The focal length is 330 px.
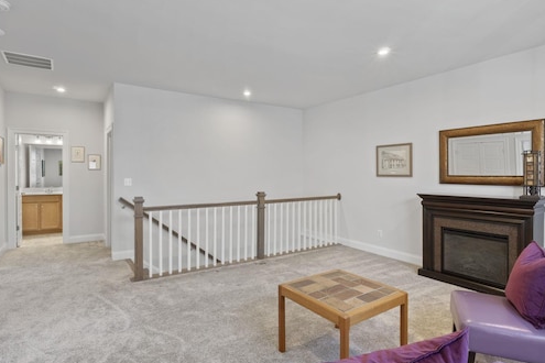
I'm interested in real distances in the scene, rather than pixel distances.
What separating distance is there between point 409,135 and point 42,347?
4810 mm

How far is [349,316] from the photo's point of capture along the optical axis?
209cm

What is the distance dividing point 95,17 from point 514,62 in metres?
4.36

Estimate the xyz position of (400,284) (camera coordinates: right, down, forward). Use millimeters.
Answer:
(1510, 1214, 3892)

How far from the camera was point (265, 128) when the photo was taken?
21.0 feet

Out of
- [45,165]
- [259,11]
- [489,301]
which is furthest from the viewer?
[45,165]

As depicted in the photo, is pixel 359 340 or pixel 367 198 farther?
pixel 367 198

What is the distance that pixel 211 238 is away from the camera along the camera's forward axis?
590 centimetres

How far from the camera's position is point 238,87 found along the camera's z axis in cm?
514

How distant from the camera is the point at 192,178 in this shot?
5.58 m

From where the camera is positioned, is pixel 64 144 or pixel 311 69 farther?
pixel 64 144

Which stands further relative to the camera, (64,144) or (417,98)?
(64,144)

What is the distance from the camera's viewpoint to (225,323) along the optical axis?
291 centimetres

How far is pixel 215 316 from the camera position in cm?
306

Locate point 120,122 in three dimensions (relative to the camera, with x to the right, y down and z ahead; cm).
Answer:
(-228, -89, 490)

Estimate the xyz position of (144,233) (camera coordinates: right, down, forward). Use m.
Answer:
(-1.96, 0.80, 5.06)

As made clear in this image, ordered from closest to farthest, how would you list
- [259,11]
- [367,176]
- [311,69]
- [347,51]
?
1. [259,11]
2. [347,51]
3. [311,69]
4. [367,176]

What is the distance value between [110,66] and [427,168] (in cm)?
444

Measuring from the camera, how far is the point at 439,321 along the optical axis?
2.93 metres

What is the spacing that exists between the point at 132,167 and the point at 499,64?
5.08 m

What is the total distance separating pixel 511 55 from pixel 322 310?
3.61m

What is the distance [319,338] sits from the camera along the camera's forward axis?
8.76 feet

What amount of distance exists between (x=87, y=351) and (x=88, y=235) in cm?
432
